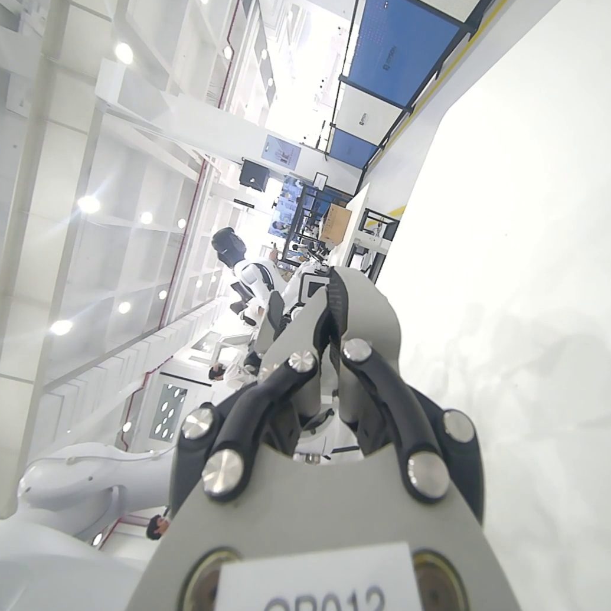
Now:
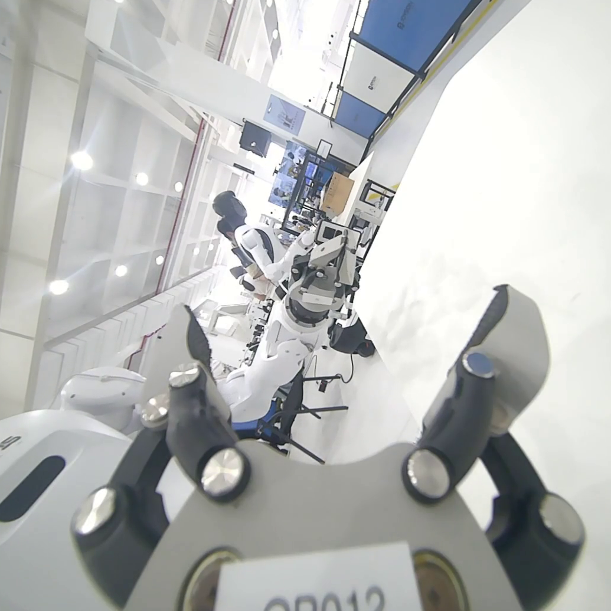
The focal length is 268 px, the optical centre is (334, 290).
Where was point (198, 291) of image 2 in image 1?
[201, 324]
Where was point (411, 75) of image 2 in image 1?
[399, 110]
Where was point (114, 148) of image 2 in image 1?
[120, 191]
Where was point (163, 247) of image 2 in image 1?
[166, 282]
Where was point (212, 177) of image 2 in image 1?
[214, 212]
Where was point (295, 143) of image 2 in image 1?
[292, 177]
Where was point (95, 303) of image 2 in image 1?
[97, 342]
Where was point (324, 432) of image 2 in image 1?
hidden
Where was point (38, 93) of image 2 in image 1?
[47, 145]
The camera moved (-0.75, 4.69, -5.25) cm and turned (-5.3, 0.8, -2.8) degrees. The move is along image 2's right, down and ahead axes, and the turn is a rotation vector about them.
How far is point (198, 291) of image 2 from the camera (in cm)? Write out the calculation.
Match in image 1: (201, 324)
Lens distortion: small
Without the rotation = (201, 324) rotated by (5.3, -0.8, 2.8) degrees = (196, 293)
Disparity in x = 196 - 198 = -2 px, too small to triangulate
Depth by eye ≈ 533.6 cm
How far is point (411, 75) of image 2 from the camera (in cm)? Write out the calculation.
Match in image 1: (399, 110)
Lens distortion: small
Without the rotation = (399, 110) rotated by (5.3, -0.8, 2.8) degrees = (409, 76)
Disparity in x = 409 - 411 = -2 px, too small to triangulate
Depth by eye ≈ 327.4 cm
